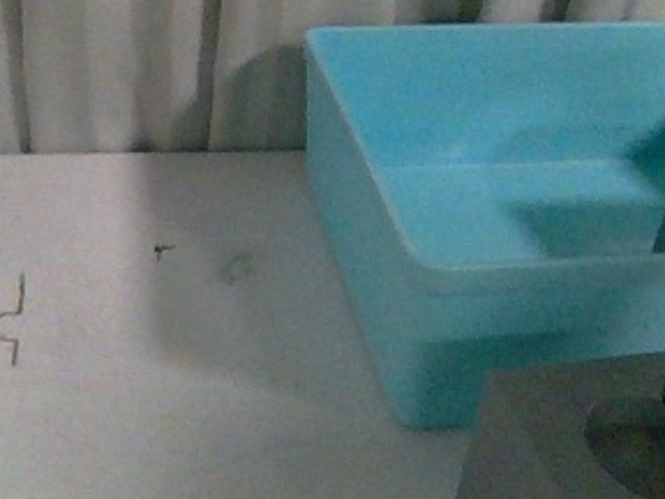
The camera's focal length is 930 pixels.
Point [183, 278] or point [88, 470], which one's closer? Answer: point [88, 470]
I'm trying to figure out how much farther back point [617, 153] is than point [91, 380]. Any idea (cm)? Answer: 21.5 cm
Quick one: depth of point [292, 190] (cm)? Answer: 59.3 cm
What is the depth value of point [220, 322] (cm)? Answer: 48.9 cm
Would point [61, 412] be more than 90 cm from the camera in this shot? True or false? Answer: false
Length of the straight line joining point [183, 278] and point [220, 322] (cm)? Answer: 4.0 cm
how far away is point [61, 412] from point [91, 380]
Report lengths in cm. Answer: 2.4 cm
